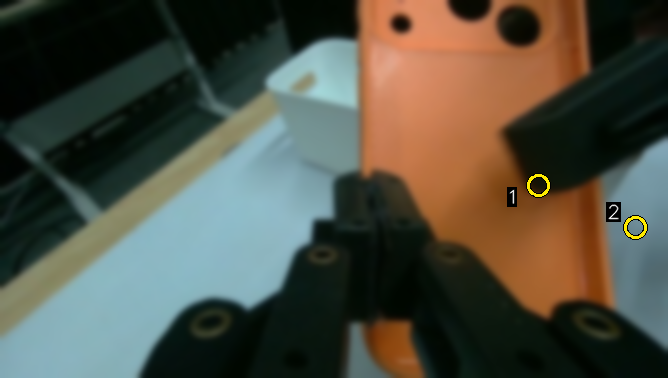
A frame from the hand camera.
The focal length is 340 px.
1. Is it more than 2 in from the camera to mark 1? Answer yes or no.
Yes
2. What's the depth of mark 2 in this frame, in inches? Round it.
10 in
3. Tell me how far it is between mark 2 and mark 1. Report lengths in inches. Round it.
9 in
